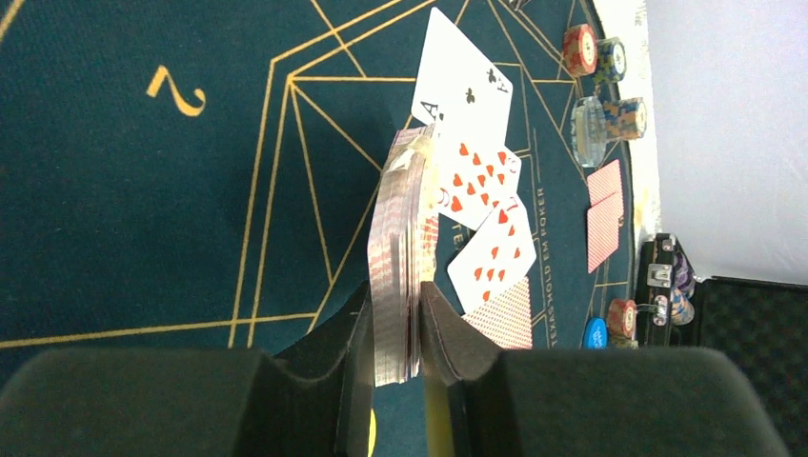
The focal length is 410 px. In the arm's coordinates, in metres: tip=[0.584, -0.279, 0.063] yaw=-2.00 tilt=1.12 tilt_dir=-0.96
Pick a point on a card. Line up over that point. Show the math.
Card: at (494, 259)
Going straight down, the gripper lands at: (335, 277)
Offset right in the picture ≈ 0.124 m
Offset up in the picture ≈ 0.004 m
Picture right, in the arm's axes = (cos(yaw), sin(yaw)) = (cos(-2.00), sin(-2.00)) = (-0.416, -0.909)
Picture up, in the arm's axes = (-sin(yaw), cos(yaw)) = (0.909, -0.416)
Move = offset right × picture right + offset up × picture up = 0.124 × (-0.416, -0.909) + 0.004 × (0.909, -0.416) = (-0.048, -0.114) m
Target = tip + move = (0.584, -0.279) + (-0.048, -0.114) = (0.536, -0.393) m
Length of the move = √((-0.048)² + (-0.114)²) = 0.124 m
Lined up before the move (within 0.02 m)? 0.124 ≥ 0.02, so no
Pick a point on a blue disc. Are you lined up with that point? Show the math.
Blue disc: at (595, 335)
Going straight down, the gripper lands at: (335, 277)
Offset right in the picture ≈ 0.308 m
Offset up in the picture ≈ -0.077 m
Picture right, in the arm's axes = (cos(yaw), sin(yaw)) = (cos(-2.00), sin(-2.00)) = (-0.416, -0.909)
Picture up, in the arm's axes = (-sin(yaw), cos(yaw)) = (0.909, -0.416)
Move = offset right × picture right + offset up × picture up = 0.308 × (-0.416, -0.909) + (-0.077) × (0.909, -0.416) = (-0.198, -0.248) m
Target = tip + move = (0.584, -0.279) + (-0.198, -0.248) = (0.386, -0.527) m
Length of the move = √((-0.198)² + (-0.248)²) = 0.317 m
Lined up (within 0.02 m)? 0.317 ≥ 0.02, so no
